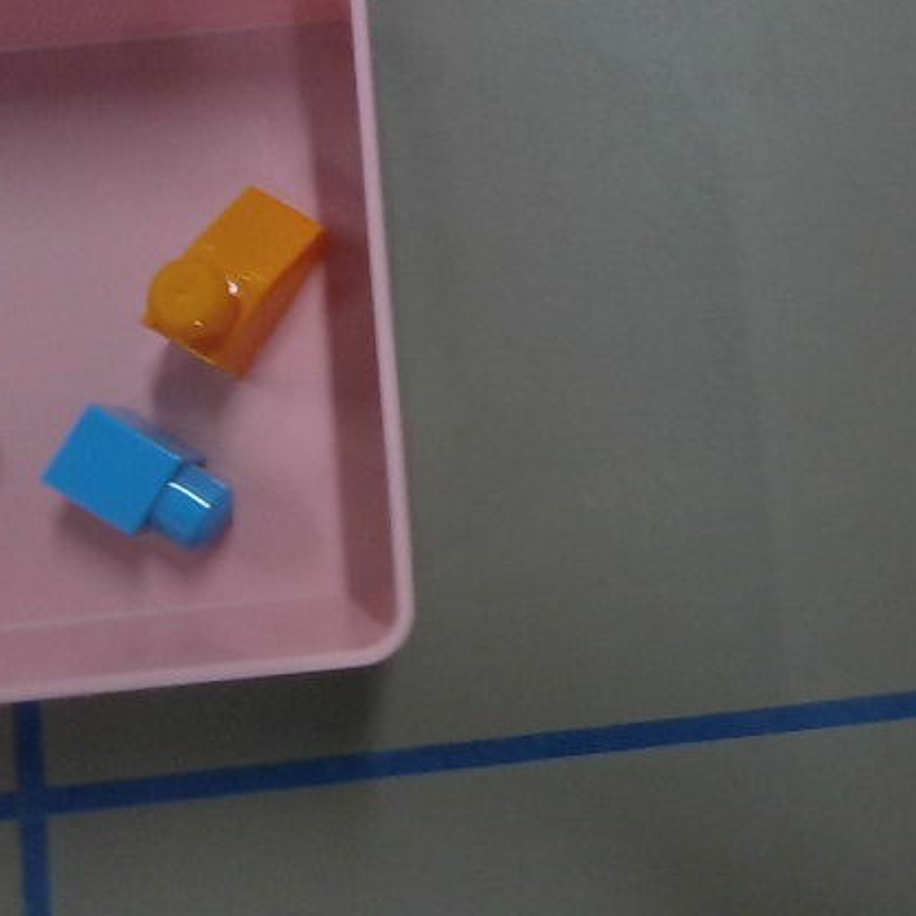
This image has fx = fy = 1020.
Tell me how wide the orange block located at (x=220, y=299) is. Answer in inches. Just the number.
1.5

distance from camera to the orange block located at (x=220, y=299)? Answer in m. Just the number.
0.327

